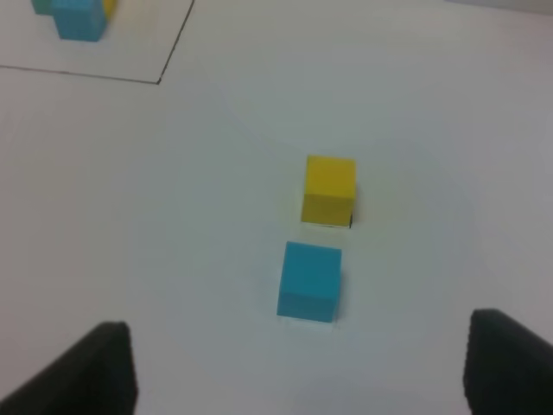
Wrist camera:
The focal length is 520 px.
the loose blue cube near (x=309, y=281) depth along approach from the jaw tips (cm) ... 21.6
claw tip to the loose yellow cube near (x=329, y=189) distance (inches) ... 11.8
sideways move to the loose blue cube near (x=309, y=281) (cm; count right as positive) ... 2.6
